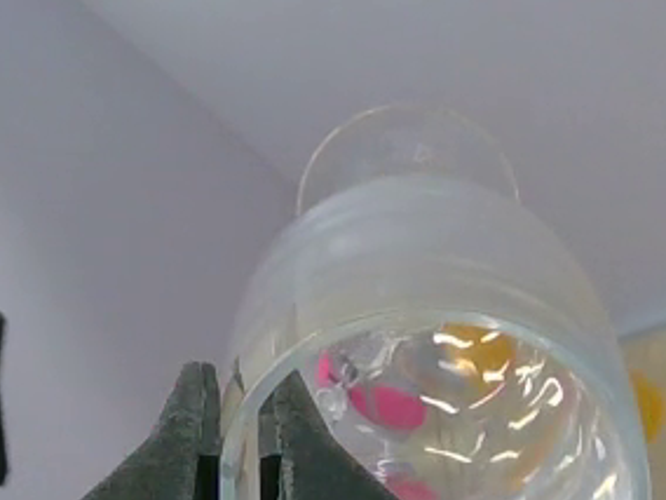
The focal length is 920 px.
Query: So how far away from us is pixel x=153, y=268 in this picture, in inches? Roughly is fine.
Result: 38 inches.
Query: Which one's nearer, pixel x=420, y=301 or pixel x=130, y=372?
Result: The closer one is pixel x=420, y=301.
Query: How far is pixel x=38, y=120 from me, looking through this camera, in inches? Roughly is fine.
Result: About 37 inches.
